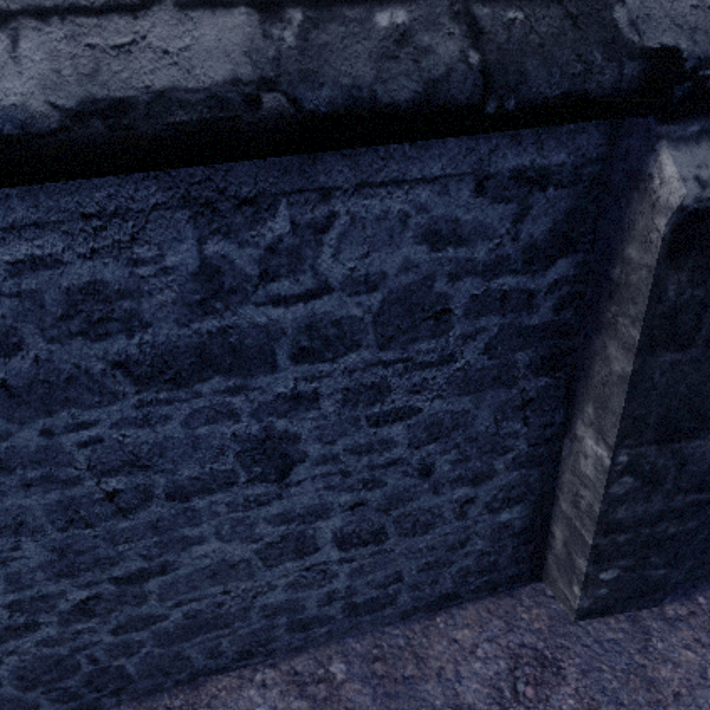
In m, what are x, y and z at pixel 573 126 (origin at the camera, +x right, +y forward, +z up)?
(0.82, 2.04, 0.84)

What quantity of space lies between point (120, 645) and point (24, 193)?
2214mm

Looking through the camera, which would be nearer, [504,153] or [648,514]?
[504,153]

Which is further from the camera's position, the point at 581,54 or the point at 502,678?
the point at 502,678

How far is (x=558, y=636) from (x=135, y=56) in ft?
11.0

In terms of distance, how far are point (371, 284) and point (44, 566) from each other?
1.90m

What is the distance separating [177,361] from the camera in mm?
2091

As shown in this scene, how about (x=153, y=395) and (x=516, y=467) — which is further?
(x=516, y=467)

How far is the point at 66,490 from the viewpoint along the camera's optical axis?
225cm

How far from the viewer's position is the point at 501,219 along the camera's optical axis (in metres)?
2.10

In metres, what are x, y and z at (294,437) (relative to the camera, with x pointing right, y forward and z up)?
(-0.26, 2.36, -0.37)

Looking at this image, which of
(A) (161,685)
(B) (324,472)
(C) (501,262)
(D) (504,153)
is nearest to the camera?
(D) (504,153)

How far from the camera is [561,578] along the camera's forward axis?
121 inches

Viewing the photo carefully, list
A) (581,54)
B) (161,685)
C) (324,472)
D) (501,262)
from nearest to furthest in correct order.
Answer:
1. (581,54)
2. (501,262)
3. (324,472)
4. (161,685)

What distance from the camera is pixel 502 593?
10.7 feet

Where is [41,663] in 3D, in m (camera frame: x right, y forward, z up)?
(-1.56, 2.67, -1.56)

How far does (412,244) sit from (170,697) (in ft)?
9.24

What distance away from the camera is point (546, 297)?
2310mm

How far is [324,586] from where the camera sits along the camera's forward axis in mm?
2875

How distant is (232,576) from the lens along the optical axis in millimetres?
2683

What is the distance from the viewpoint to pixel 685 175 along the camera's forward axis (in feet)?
6.04

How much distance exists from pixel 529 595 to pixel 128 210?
3.06 m

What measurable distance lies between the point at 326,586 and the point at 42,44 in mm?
2556
